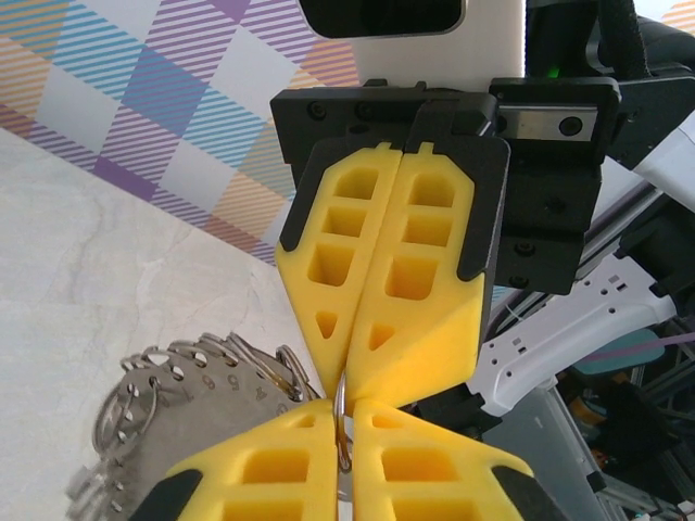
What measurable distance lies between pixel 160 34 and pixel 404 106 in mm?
531

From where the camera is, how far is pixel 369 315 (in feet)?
0.30

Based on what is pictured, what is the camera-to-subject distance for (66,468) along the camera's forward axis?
309 millimetres

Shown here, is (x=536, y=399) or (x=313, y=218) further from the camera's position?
(x=536, y=399)

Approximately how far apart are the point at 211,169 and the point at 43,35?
25.1 centimetres

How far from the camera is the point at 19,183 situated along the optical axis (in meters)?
0.47

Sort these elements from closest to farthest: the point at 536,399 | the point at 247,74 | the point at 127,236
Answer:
the point at 127,236 → the point at 247,74 → the point at 536,399

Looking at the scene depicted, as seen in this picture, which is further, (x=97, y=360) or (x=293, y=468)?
(x=97, y=360)

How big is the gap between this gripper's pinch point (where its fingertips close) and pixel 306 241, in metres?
0.04

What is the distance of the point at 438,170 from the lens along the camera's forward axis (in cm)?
10.4

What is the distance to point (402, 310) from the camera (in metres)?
0.09

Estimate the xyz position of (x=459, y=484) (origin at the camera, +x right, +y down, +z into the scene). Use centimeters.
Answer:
(1.7, 3.1, 5.9)

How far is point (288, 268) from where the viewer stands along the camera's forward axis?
102mm

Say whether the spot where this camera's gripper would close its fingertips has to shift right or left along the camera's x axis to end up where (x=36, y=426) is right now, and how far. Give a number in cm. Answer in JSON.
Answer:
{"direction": "left", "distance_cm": 22.9}

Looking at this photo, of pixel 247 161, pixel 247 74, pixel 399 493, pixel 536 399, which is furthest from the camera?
pixel 536 399

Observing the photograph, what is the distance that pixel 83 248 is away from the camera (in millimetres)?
459

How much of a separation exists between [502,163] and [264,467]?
83 millimetres

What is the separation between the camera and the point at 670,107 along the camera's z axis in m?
0.19

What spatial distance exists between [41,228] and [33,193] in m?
0.06

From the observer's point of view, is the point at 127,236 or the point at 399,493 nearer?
the point at 399,493

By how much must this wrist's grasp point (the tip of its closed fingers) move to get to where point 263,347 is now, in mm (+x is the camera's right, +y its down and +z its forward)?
(-95, 69, 423)

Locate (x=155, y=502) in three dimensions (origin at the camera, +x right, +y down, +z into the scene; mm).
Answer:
(-25, 32, 56)

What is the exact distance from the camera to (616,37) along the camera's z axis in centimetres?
17.7

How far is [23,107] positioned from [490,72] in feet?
2.18

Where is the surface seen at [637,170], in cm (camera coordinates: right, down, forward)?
(17.1, -5.3, 24.4)

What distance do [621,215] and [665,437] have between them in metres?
2.08

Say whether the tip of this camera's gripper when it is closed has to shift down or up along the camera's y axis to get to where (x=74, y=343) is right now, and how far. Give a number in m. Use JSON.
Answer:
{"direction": "down", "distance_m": 0.038}
